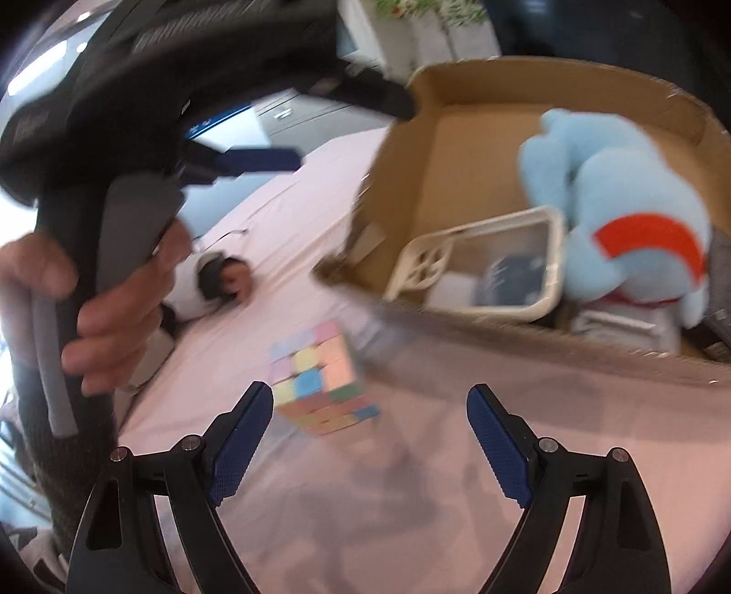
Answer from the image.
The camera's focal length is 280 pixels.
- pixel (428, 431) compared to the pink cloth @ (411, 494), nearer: the pink cloth @ (411, 494)
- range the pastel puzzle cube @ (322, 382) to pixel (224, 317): 9.2 inches
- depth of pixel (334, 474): 6.3 inches
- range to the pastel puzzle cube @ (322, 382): 5.9 inches
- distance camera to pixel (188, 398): 9.9 inches
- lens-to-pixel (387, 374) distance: 7.9 inches
